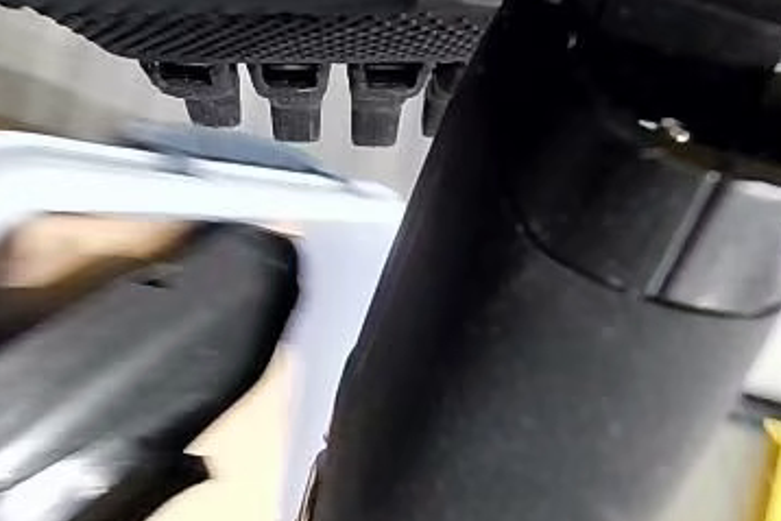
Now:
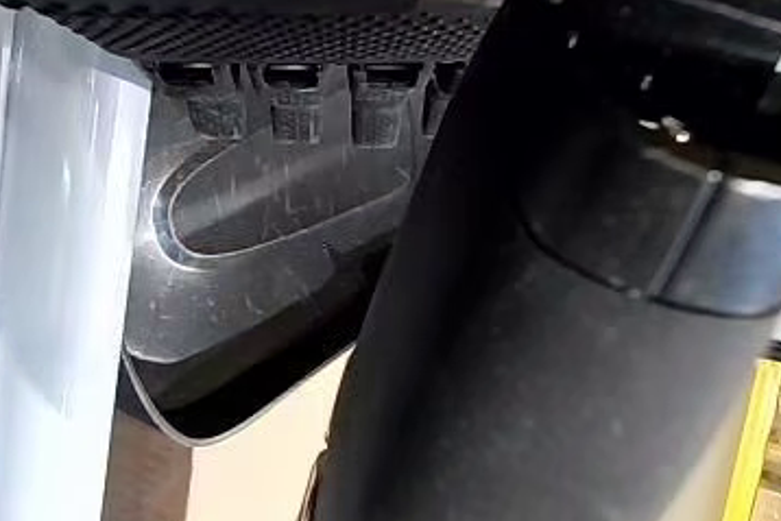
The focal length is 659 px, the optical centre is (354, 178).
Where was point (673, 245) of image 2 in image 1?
on the gripper
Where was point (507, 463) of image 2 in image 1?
on the gripper
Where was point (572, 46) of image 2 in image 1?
on the gripper
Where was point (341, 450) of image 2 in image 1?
on the gripper
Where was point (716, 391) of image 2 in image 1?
on the gripper
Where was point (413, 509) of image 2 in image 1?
on the gripper
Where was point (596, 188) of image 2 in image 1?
on the gripper
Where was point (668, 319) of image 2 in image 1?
on the gripper
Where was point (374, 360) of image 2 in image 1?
on the gripper
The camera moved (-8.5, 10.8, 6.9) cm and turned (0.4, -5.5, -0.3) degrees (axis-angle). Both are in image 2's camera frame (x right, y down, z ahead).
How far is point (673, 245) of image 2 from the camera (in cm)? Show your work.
Same point in image 1: it moves with the camera, so can't triangulate
Depth by eye ≈ 6.0 cm
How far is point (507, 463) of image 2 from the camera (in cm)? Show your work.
Same point in image 1: it moves with the camera, so can't triangulate
Depth by eye ≈ 7.6 cm
